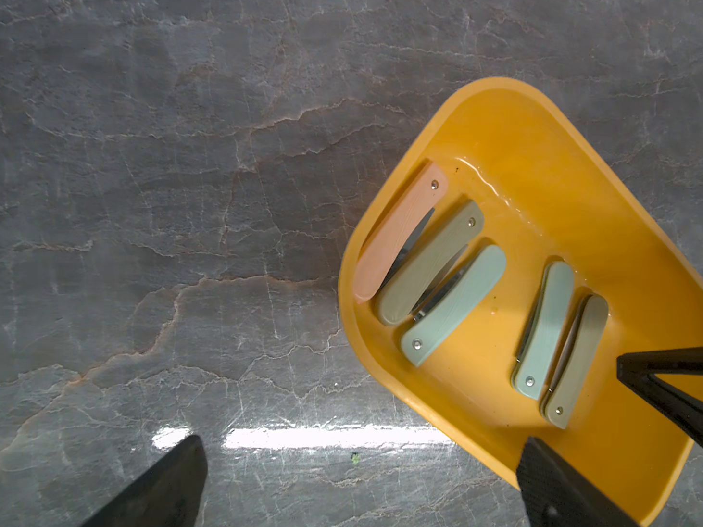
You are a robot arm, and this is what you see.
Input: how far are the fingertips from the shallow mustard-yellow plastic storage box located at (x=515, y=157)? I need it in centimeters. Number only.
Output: 19.8
